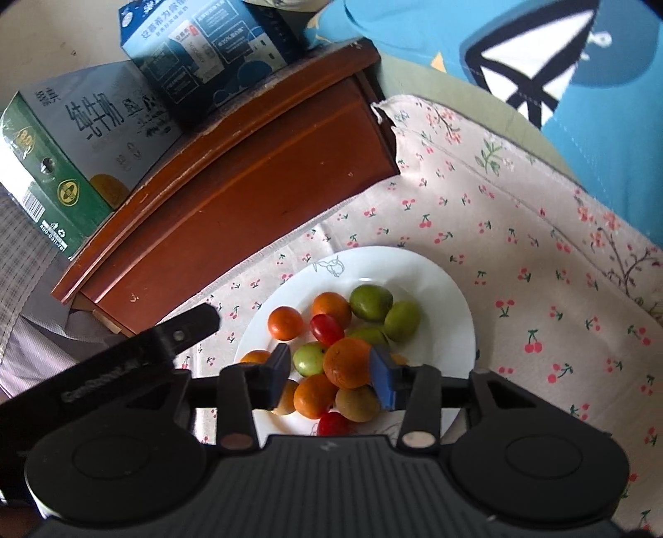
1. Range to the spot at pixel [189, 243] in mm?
330 mm
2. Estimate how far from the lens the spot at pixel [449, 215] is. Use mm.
269 mm
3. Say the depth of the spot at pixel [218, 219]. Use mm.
325 mm
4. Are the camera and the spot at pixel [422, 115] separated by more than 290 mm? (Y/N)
N
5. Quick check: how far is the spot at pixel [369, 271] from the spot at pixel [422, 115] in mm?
144 mm
